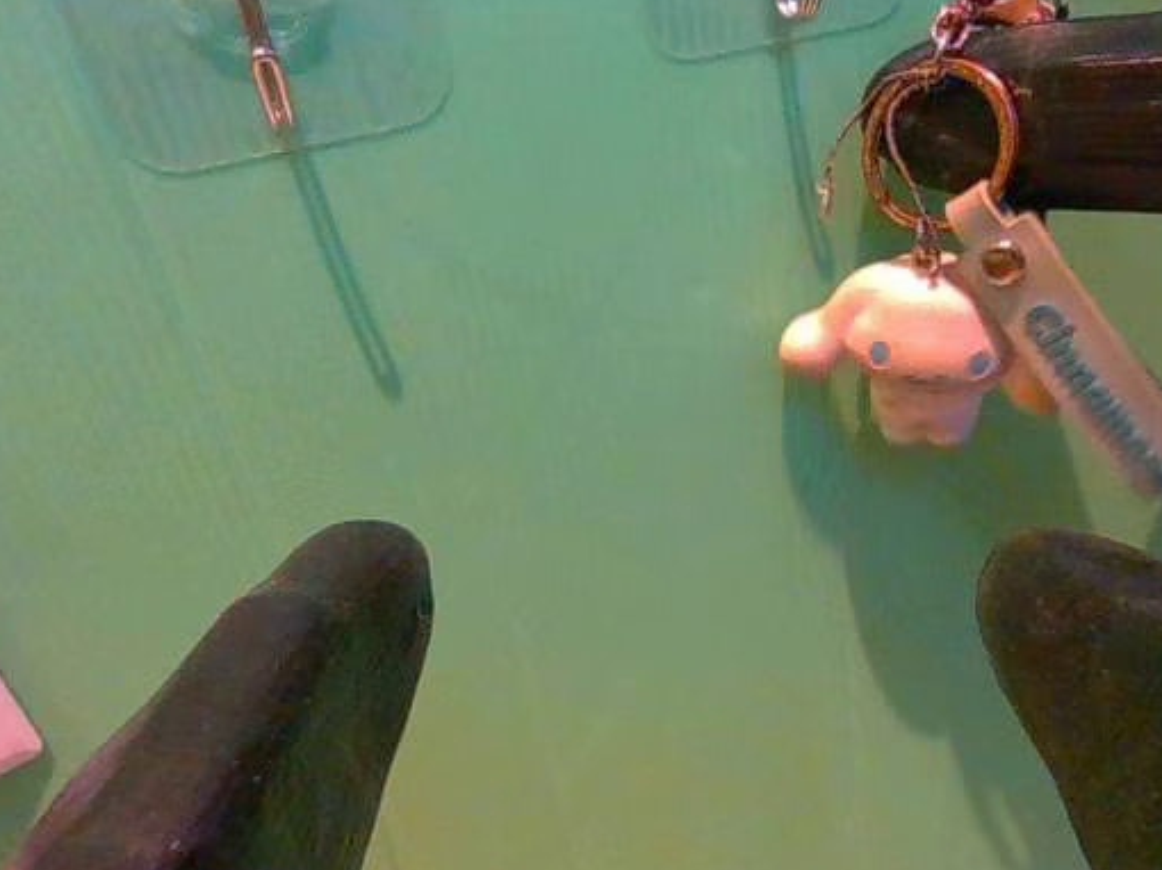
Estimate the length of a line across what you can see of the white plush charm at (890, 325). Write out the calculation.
True size ≈ 3.7 cm
Edges: (839, 288), (984, 395)
Size in the image = √((984 − 839)² + (395 − 288)²) = 180 px
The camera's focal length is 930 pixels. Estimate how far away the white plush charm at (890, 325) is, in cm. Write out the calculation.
Depth = focal length × true size ÷ size in the image = 930 × 3.7 ÷ 180 = 19.1 cm
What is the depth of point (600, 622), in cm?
21.8
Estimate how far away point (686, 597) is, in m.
0.223
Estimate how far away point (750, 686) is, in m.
0.244
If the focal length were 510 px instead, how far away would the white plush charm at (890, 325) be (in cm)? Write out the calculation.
Depth = focal length × true size ÷ size in the image = 510 × 3.7 ÷ 180 = 10.5 cm
